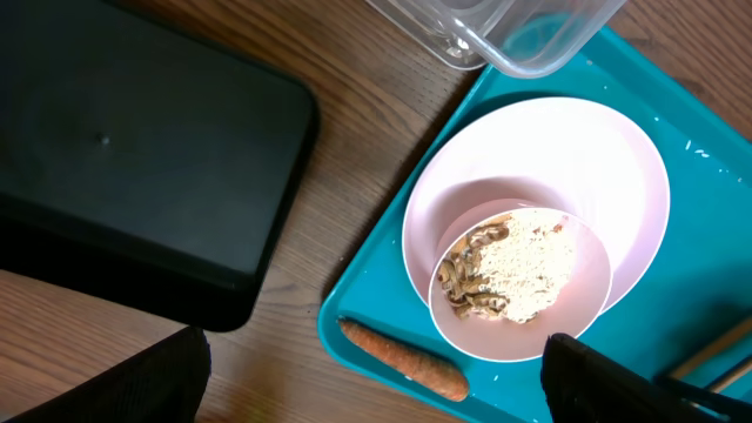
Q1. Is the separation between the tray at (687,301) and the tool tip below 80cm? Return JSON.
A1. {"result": true}

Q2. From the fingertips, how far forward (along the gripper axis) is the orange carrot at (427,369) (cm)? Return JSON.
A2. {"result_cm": 15.5}

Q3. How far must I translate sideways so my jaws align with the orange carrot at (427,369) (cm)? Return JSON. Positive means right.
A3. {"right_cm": 4.2}

